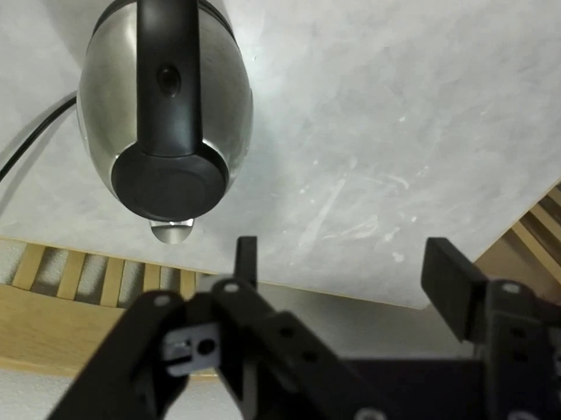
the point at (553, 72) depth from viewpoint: 59 cm
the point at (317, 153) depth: 60 cm
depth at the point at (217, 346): 12 cm
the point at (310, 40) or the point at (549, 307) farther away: the point at (310, 40)
